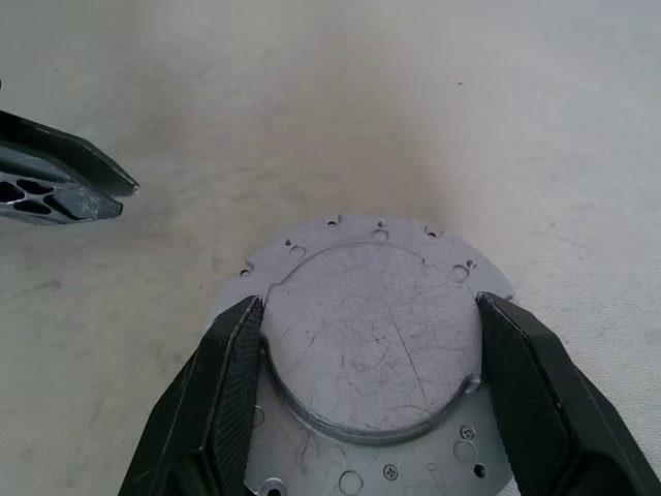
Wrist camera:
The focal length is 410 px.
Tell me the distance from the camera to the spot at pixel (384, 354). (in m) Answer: 0.09 metres
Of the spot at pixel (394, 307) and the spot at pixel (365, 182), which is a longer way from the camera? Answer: The spot at pixel (365, 182)
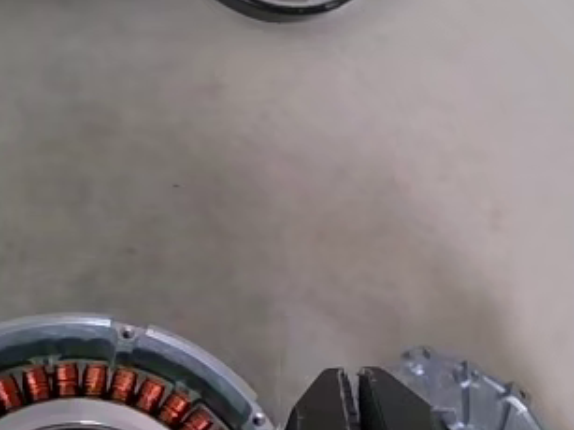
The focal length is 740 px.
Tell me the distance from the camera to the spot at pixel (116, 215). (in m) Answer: 0.20 metres
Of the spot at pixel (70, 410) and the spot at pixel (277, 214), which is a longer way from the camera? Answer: The spot at pixel (277, 214)
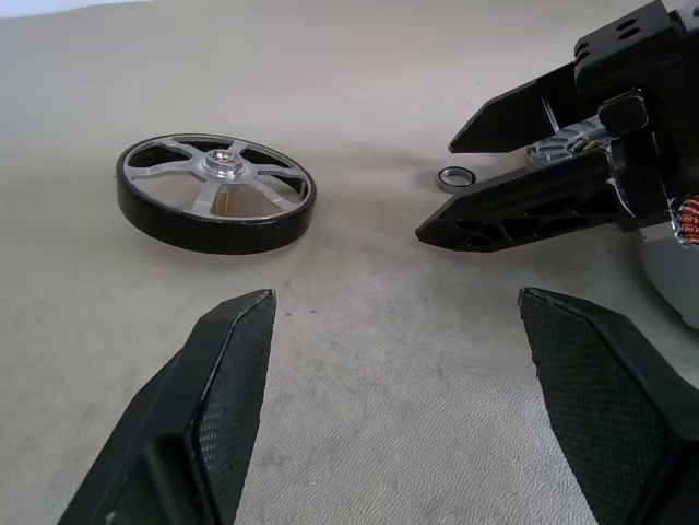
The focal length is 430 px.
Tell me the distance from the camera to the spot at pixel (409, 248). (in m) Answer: 0.19 metres
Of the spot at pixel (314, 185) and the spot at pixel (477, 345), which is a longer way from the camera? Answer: The spot at pixel (314, 185)
